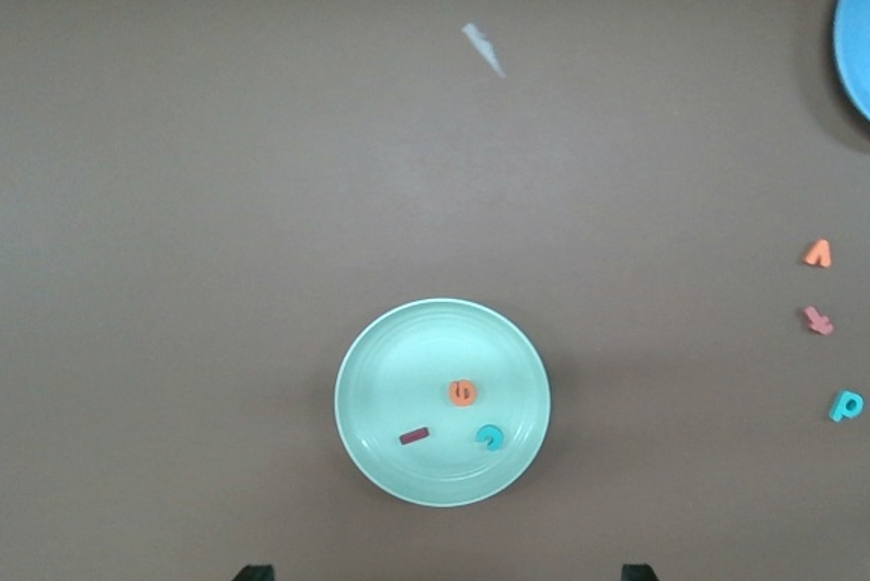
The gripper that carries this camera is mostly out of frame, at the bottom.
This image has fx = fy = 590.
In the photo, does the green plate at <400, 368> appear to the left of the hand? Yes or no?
Yes.
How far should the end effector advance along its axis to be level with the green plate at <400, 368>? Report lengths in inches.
15.3
